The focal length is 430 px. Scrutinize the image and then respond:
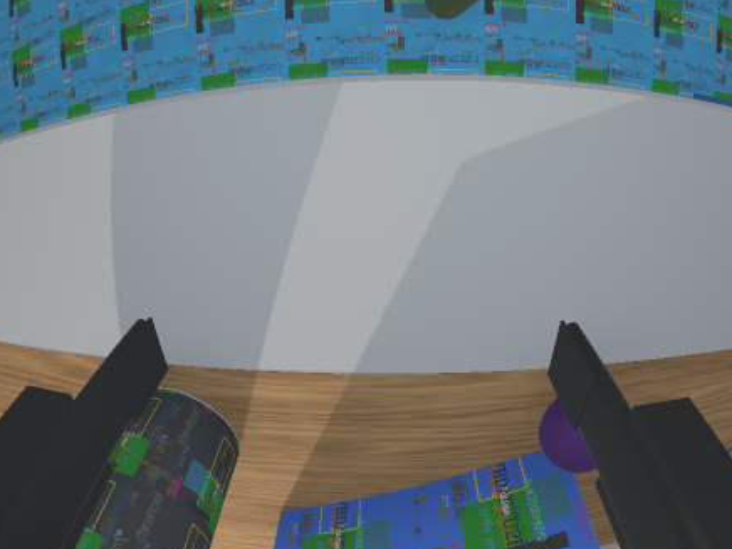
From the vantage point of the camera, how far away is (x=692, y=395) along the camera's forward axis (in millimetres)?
186

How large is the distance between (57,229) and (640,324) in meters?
0.271

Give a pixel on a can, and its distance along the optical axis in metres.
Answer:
[155,519], 0.133 metres

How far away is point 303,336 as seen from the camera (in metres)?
0.176

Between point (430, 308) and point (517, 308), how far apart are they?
0.118ft

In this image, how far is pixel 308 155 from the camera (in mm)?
141

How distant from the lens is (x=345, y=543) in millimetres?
204

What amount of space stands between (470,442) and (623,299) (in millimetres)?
104

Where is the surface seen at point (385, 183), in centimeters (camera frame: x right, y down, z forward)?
(0.6, -3.1, 14.4)

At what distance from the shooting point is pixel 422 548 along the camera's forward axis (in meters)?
0.184

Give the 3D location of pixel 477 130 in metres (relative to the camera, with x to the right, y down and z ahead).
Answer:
(0.037, -0.048, 0.133)

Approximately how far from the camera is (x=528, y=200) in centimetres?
14.3

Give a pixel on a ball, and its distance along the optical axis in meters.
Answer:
(563,442), 0.157 meters

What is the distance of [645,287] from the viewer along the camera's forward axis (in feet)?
0.513

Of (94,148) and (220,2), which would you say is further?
(220,2)

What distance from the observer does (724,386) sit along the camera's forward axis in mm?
183

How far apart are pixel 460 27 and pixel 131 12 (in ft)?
2.511
